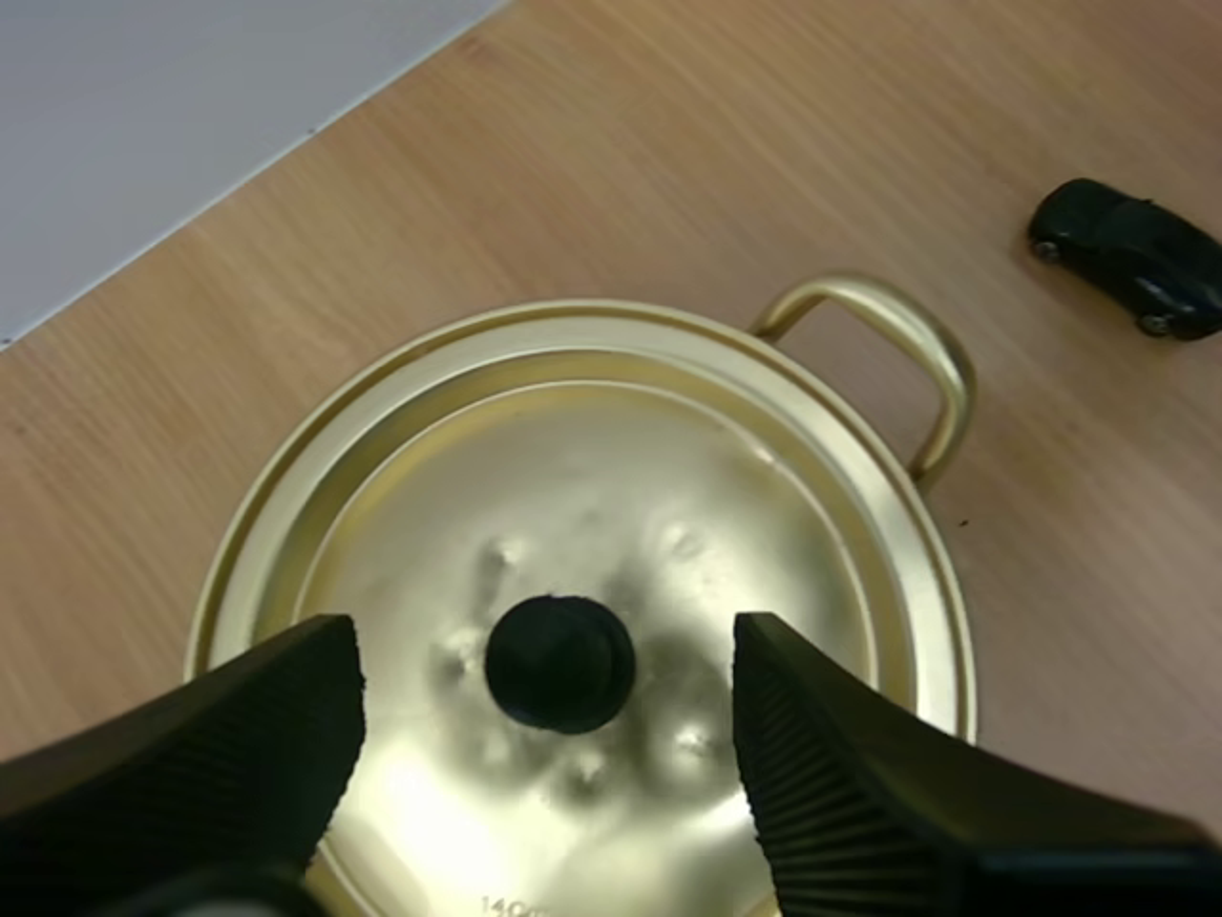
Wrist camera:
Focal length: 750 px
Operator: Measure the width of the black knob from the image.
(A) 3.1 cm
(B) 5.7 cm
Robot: (A)
